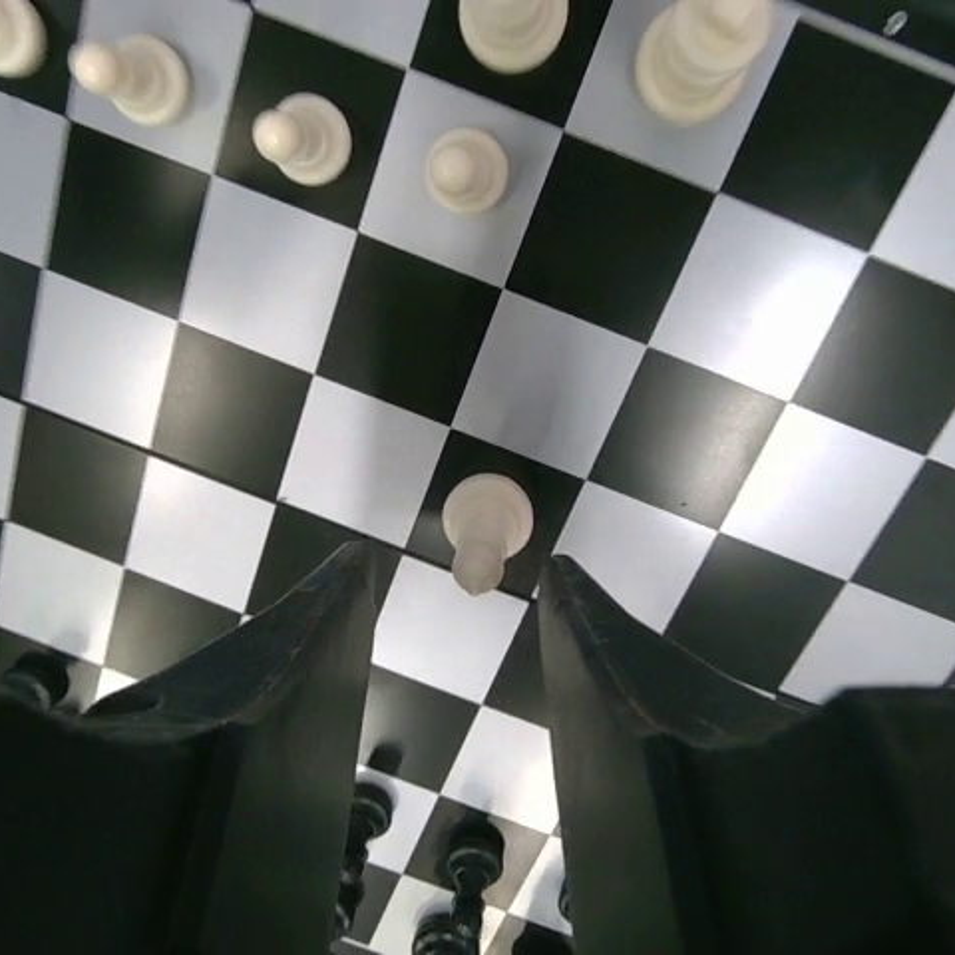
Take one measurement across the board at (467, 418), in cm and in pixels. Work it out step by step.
True size ≈ 17.9 cm
Opposite edges: (467, 52), (467, 814)
Size in the image = 814 - 52 = 762 px
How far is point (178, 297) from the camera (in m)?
0.166
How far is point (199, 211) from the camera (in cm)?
15.9
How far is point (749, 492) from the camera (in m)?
0.167
